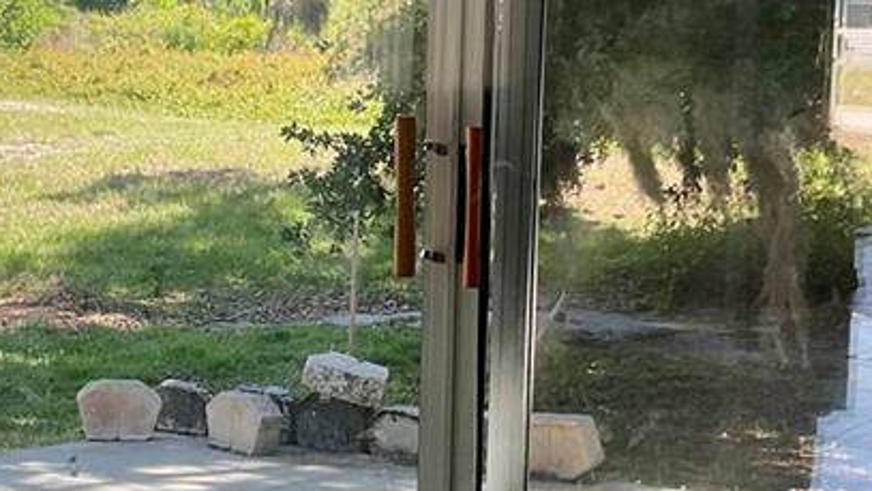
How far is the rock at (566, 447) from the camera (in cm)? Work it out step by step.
Opposite edges: (528, 447), (604, 447)
Real size ≈ 24.2 cm
Size in pixels = 604 - 528 = 76 px
Focal length ≈ 2150 px
Distance = focal length * real size / size in pixels = 2150 * 24.2 / 76 = 684.6 cm
